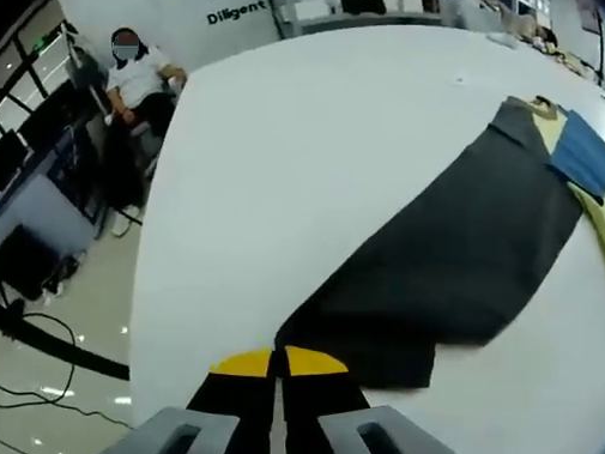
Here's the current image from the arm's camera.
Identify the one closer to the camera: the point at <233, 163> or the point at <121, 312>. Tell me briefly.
Going with the point at <233, 163>.

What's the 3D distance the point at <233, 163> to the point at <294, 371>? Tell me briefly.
Close to 220 mm.

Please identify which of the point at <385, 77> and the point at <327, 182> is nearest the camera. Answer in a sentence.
It looks like the point at <327, 182> is nearer.

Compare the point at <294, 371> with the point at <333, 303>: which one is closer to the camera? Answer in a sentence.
The point at <294, 371> is closer.

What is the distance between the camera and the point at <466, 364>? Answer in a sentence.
That's 104 mm.

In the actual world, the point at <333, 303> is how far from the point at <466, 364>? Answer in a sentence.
I'd say 88 mm.

